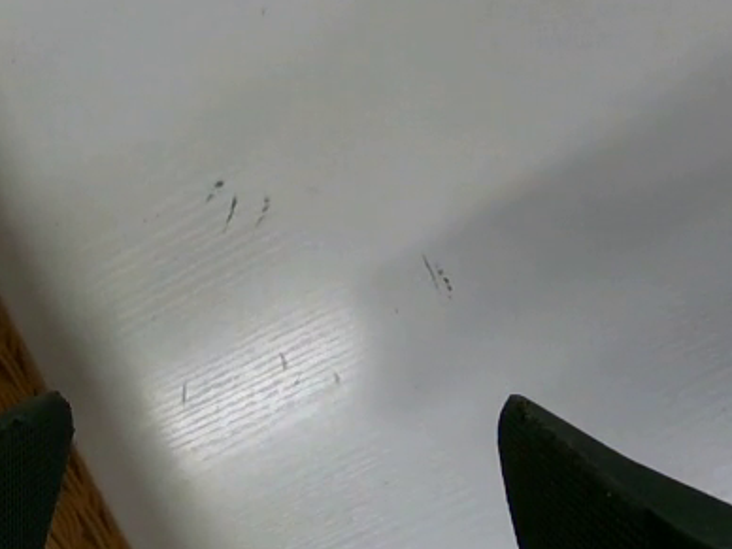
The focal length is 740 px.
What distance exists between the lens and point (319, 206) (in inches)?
11.71

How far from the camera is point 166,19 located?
0.307m

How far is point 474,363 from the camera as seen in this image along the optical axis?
289 millimetres

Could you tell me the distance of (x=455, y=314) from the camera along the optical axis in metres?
0.289

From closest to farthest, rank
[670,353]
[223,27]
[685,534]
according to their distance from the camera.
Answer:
[685,534], [670,353], [223,27]

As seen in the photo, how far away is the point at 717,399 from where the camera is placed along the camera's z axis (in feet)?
0.901

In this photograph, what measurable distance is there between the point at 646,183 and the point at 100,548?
257 mm

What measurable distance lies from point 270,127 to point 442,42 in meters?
0.074

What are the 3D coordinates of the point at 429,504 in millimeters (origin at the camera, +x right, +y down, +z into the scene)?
(25, 92, 293)

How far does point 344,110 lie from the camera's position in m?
0.295

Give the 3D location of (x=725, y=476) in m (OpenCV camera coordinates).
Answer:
(0.131, 0.074, 0.275)

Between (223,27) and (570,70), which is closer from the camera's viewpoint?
(570,70)

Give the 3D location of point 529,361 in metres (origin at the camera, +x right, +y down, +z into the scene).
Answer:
(0.061, 0.033, 0.285)

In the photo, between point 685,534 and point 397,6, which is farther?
point 397,6

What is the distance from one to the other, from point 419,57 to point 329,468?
0.545ft

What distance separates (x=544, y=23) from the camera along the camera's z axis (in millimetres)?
283

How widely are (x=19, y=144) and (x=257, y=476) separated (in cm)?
17.9

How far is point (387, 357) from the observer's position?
0.294 meters

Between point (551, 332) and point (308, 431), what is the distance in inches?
4.08

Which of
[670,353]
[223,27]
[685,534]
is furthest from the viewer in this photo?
[223,27]

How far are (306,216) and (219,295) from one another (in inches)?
1.94

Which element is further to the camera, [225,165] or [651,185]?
[225,165]

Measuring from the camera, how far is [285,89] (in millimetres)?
299
